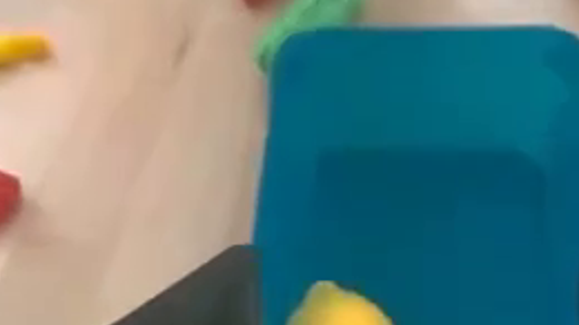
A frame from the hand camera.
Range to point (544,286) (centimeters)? ~29.2 centimeters
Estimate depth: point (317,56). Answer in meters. ~0.310 meters
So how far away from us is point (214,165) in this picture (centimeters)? ~35.3 centimeters
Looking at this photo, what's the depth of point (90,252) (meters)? ~0.328 meters
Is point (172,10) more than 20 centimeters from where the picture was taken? yes
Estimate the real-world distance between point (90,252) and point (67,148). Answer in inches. ~2.6 inches
